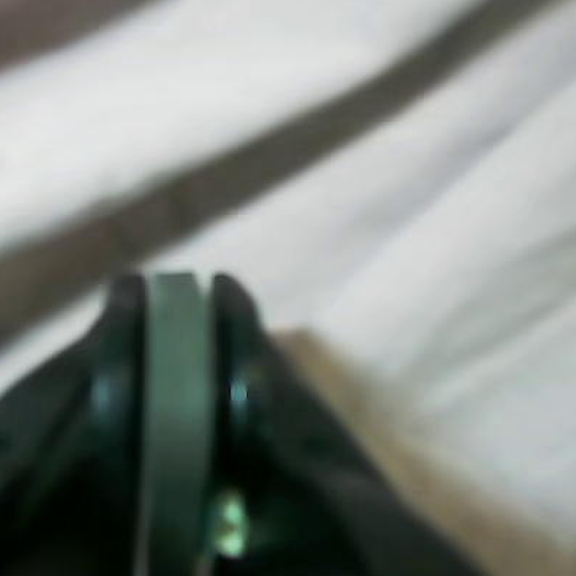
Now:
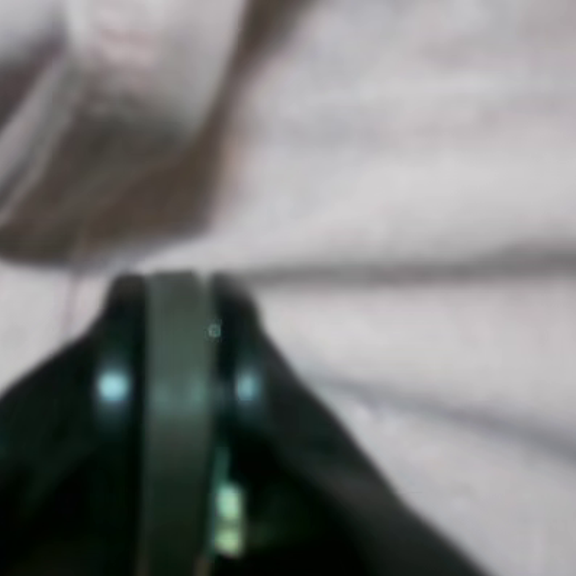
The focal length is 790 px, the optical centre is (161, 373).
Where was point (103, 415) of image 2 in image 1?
on the gripper
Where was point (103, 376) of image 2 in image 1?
on the gripper
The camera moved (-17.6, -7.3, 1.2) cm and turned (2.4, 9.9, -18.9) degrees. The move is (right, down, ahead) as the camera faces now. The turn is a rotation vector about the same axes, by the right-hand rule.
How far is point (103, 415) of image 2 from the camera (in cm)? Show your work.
Same point in image 1: it moves with the camera, so can't triangulate
Depth by eye ≈ 9.4 cm
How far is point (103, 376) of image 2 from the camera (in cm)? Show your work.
Same point in image 1: it moves with the camera, so can't triangulate
Depth by eye ≈ 9.6 cm
